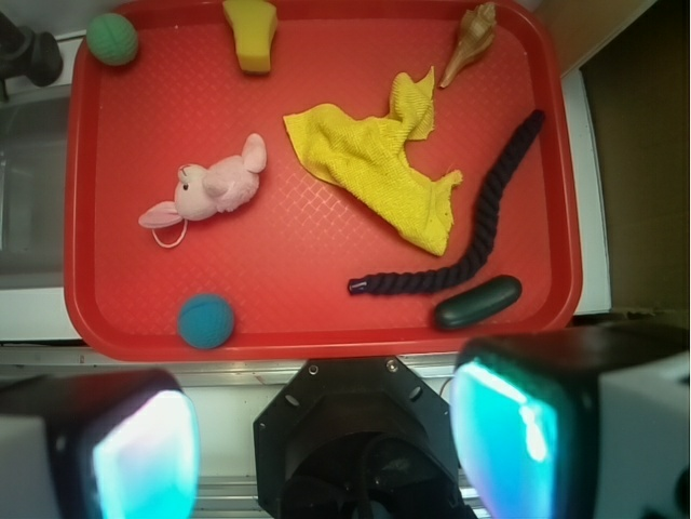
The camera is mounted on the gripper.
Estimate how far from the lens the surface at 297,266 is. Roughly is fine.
28cm.
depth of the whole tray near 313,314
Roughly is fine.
28cm.
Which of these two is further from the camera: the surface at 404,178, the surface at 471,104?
The surface at 471,104.
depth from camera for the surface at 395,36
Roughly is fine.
29cm.
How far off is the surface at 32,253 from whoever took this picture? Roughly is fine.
28cm.
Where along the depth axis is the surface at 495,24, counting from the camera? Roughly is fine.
28cm.
